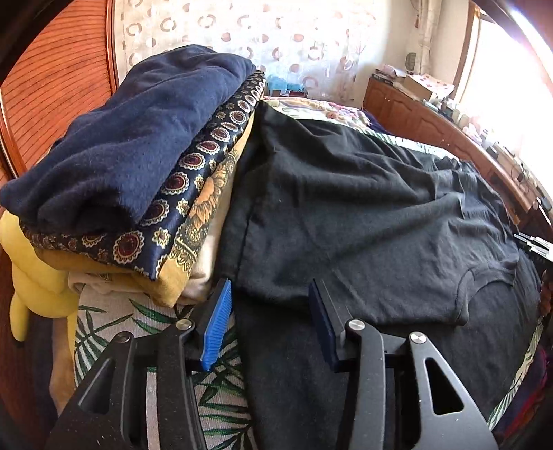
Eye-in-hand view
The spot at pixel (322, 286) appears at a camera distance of 0.10 m.
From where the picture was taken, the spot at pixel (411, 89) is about 1.12 m away.
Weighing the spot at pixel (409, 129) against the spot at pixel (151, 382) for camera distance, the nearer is the spot at pixel (151, 382).
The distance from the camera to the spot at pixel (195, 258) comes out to 0.11 m.
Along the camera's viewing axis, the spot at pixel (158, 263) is 0.08 m out.
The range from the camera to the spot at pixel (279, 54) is 1.29 m.
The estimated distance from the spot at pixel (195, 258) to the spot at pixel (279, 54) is 1.89 m.
